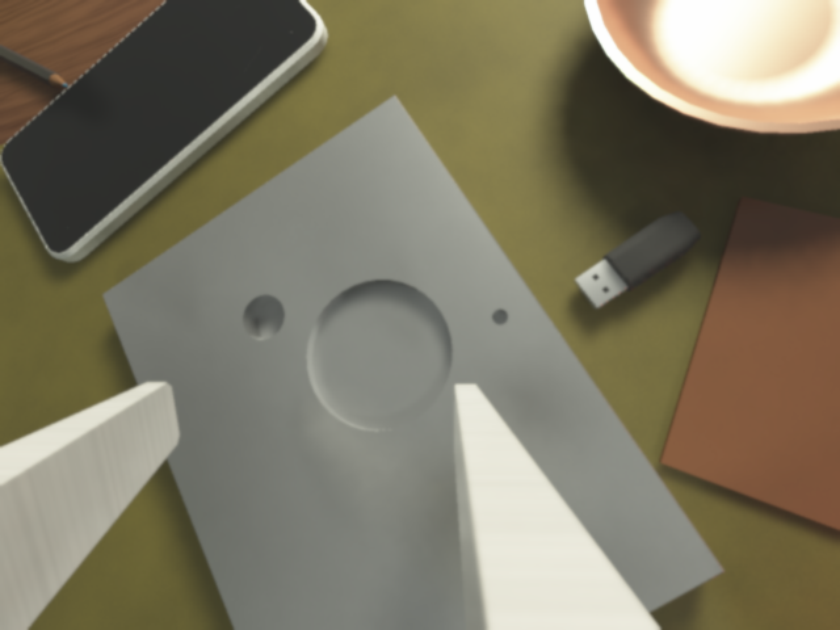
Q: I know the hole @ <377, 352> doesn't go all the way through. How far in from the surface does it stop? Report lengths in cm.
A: 0.5
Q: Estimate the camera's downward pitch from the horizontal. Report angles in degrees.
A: 74
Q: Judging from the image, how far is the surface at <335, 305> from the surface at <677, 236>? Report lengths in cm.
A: 11.7
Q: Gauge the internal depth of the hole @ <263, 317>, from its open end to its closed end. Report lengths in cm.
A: 1.0
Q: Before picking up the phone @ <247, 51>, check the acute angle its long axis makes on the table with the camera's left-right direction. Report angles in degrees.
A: 38
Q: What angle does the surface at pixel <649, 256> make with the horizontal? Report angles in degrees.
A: 2
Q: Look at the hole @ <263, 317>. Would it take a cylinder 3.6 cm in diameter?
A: no
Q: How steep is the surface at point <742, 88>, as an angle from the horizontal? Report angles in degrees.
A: 0
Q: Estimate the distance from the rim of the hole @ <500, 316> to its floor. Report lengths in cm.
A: 0.4
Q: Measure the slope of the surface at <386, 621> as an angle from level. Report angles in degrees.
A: 0
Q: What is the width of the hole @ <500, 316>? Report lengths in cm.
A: 0.5
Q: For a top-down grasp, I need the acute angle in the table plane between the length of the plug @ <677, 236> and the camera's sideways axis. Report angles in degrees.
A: 33
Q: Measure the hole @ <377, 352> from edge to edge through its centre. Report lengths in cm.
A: 5.2
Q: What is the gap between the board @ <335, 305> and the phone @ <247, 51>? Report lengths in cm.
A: 3.2
